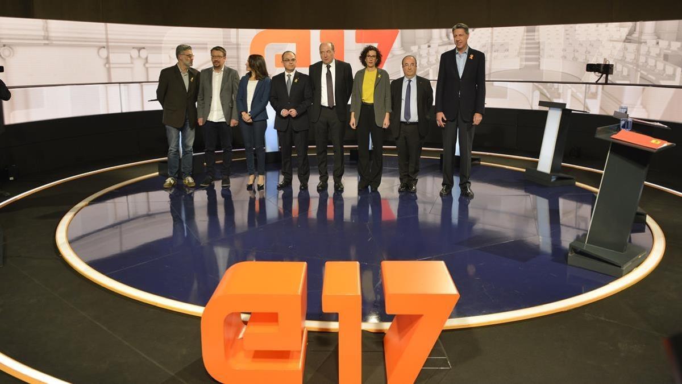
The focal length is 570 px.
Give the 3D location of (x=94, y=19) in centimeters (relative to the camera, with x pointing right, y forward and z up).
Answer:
(-375, 862, 261)

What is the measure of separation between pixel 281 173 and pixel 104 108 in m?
3.37

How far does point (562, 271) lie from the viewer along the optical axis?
4.47 meters

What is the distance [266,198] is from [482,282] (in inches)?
126

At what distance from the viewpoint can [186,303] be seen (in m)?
3.84

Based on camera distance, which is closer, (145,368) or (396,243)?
(145,368)

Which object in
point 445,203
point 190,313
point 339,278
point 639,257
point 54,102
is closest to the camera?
point 339,278

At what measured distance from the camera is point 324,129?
6902mm

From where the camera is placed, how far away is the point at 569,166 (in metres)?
8.55

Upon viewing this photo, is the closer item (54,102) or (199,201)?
(199,201)

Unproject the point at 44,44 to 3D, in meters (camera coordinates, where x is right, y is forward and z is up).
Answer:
(-4.23, 8.08, 2.10)

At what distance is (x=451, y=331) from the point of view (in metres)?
3.48

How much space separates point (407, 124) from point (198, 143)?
459 centimetres

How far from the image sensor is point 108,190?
701 centimetres

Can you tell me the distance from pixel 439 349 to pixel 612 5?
8024 millimetres

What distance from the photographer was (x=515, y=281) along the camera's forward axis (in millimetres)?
4246

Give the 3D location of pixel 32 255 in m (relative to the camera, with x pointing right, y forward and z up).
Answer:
(-2.60, 4.79, -0.54)

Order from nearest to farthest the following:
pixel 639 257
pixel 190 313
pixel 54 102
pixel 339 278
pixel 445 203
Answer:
pixel 339 278 < pixel 190 313 < pixel 639 257 < pixel 445 203 < pixel 54 102

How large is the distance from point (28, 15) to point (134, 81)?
1.80 metres

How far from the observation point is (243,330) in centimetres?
335

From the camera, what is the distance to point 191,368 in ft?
10.1

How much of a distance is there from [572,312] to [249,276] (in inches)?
85.1

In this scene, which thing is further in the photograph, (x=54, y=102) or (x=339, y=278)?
(x=54, y=102)
